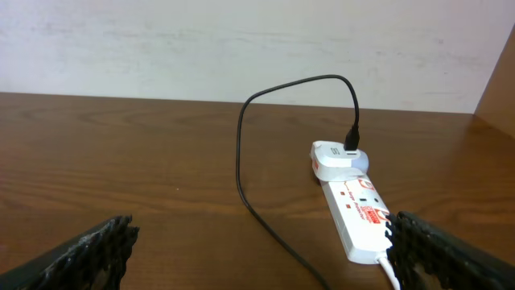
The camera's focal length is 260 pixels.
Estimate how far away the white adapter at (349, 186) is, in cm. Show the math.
Real span: about 15.7 cm
Edges: (332, 142), (379, 262)
Span in the image = sqrt((379 - 332)^2 + (262 - 142)^2) = 129 px
Depth = focal length * real span / span in the image = 260 * 15.7 / 129 = 31.6 cm
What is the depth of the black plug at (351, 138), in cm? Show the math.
Real span: about 3.6 cm
Edges: (349, 150), (355, 125)
Span in the image = sqrt((355 - 349)^2 + (150 - 125)^2) = 26 px
Depth = focal length * real span / span in the image = 260 * 3.6 / 26 = 36.0 cm
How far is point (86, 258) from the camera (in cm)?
6.8
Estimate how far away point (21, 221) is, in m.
0.298
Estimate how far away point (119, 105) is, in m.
0.576
